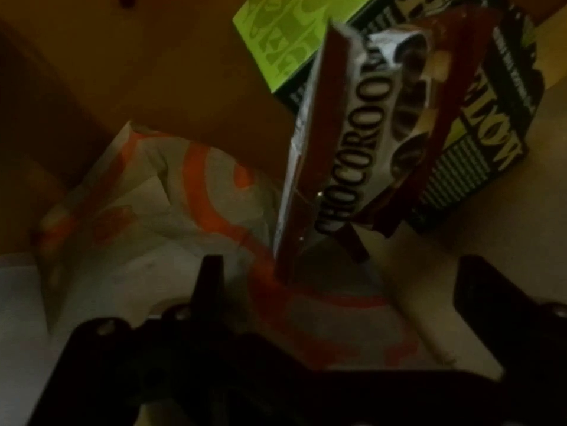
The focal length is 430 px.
If you measured from the camera, how much farther would the green box seen at (490, 124) be than the packet seen at (380, 124)? Give it in cm.
Answer: 5.5 cm.
If you measured from the camera, how much farther would the surface at (550, 43) be than the surface at (203, 192)? Give it in cm.
Answer: 5.8 cm.
If you measured from the camera, how much farther would the surface at (22, 75) be than the surface at (475, 48)? Give it in cm.
Answer: 6.1 cm.
In the actual world, the packet seen at (380, 124) is how far from the green box seen at (490, 124)? Give it in cm.
Answer: 8.2 cm.
Calculate the distance from the surface at (381, 81) to the surface at (411, 222). Give it in cm.
Answer: 12.3 cm.
How much further away from here is the surface at (411, 222) than the surface at (381, 81)? Give it in cm.
Answer: 10.7 cm.
